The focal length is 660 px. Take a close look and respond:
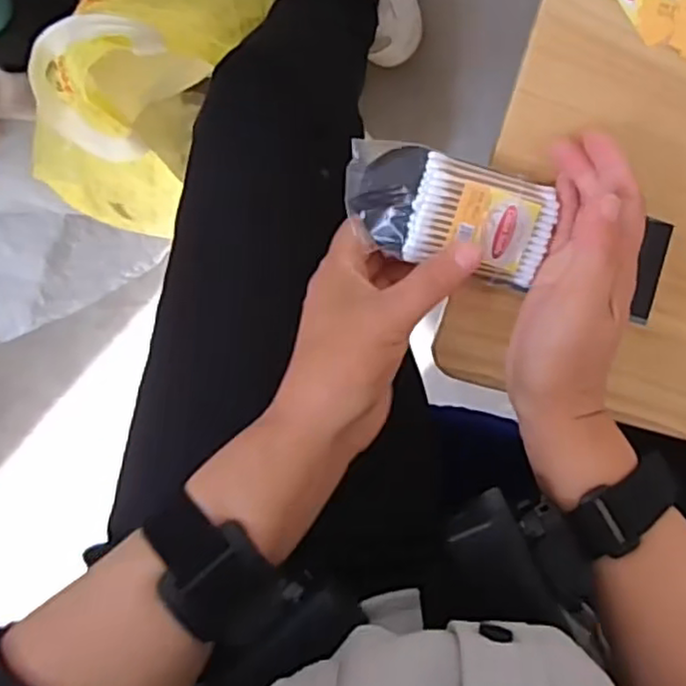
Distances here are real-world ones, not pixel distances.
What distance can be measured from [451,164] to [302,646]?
8.85 inches

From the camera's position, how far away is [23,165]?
0.83m

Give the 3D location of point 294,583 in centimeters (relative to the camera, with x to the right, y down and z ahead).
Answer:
(-1.7, 9.9, 32.1)

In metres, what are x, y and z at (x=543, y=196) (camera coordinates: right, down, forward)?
(0.106, -0.078, 0.328)

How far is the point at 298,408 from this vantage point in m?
0.30

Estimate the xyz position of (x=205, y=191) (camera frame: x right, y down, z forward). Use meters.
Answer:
(-0.090, -0.106, 0.455)

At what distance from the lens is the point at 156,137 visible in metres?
0.65

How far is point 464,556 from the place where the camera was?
301 mm

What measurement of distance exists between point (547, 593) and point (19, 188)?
2.574 feet

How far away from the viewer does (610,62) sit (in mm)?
321

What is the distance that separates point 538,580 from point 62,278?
2.532 ft

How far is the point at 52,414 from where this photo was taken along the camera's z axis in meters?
0.96

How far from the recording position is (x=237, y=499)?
29.9 centimetres

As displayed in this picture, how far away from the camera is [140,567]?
11.78 inches

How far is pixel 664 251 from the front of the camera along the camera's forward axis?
1.153 feet
